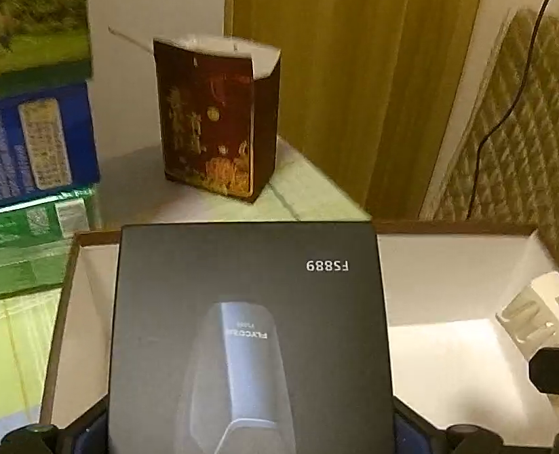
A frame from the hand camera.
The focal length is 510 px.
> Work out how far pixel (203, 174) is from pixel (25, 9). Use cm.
My estimate is 27 cm.
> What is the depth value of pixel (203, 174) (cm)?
51 cm or so.
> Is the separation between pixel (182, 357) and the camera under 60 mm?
No
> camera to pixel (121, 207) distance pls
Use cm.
Around 50 cm.
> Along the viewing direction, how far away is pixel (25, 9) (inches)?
Pixel (25, 9) sits about 10 in away.
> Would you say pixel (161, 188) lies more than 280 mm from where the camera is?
Yes
